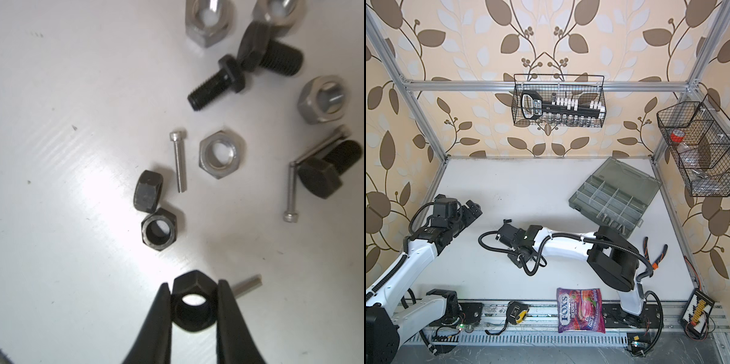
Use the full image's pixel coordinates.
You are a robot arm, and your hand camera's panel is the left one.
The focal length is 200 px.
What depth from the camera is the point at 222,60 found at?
108 mm

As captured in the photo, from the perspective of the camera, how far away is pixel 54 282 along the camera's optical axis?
14.2cm

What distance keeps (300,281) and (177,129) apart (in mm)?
124

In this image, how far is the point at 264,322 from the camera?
0.14m

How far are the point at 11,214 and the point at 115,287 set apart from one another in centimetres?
8.0

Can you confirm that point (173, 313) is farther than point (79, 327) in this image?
No

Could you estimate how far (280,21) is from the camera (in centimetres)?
10.7

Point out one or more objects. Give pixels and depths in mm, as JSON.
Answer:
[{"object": "black nut", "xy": [193, 310], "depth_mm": 92}]

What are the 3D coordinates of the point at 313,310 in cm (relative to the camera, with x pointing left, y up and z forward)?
(-8.9, -8.2, 13.5)

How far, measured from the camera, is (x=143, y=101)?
12.5cm

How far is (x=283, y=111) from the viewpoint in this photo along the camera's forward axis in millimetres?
121

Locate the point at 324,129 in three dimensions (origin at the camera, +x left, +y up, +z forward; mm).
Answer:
(-89, 30, 121)

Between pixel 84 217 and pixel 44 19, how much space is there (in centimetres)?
11.3

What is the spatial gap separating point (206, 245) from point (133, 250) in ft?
0.16

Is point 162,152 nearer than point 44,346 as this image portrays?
Yes

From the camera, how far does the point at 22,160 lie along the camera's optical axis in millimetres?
134

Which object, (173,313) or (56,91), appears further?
(56,91)

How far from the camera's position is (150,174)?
11.9 centimetres
